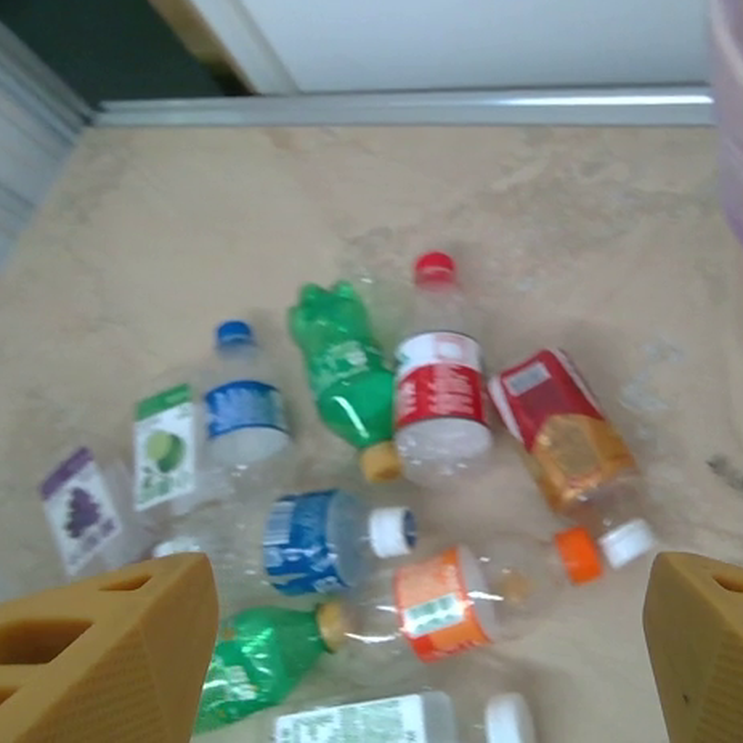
Cutting the photo along a vertical line between the white-labelled bottle seen at (442, 430) and the blue-capped bottle seen at (246, 418), which half, right or left, would the white-labelled bottle seen at (442, 430) end up in?
=> right
In a left-right flipped copy of this picture, which side would the white-labelled bottle seen at (442, 430) be on relative to the blue-capped bottle seen at (246, 418), right or left?
=> left
